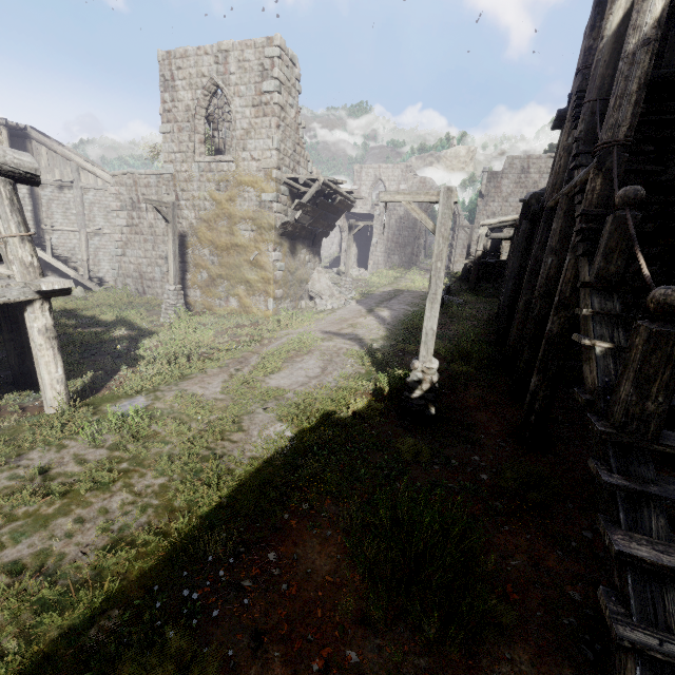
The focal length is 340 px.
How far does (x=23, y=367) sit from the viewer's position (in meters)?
8.10

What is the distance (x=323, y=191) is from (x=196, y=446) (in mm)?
13028

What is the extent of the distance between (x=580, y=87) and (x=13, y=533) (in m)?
13.9

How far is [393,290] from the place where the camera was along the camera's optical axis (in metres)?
24.4

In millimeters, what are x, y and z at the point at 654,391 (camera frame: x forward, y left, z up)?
(2900, -2724, -467)

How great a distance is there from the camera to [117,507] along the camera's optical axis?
4367mm

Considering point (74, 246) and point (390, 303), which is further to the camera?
point (74, 246)

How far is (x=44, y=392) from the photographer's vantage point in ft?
21.9

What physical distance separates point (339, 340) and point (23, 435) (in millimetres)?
8907

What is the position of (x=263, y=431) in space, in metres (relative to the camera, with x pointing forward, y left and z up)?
(6.36, 1.40, -1.78)

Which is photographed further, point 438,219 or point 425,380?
point 425,380

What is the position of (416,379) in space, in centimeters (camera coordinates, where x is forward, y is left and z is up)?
(736, -171, -91)

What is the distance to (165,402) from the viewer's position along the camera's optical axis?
722 centimetres

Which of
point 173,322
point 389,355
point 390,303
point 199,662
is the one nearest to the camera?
point 199,662

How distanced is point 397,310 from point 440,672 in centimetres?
1582

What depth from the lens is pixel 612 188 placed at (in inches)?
209

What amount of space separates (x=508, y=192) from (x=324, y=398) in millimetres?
33125

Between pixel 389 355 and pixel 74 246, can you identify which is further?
pixel 74 246

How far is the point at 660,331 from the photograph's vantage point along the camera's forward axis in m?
2.81

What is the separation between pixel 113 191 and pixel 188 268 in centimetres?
713

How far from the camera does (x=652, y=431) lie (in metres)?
2.96

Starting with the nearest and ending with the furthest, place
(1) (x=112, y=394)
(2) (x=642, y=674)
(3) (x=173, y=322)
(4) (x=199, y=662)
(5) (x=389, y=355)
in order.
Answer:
(2) (x=642, y=674) → (4) (x=199, y=662) → (1) (x=112, y=394) → (5) (x=389, y=355) → (3) (x=173, y=322)

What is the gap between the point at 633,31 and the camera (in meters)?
4.96
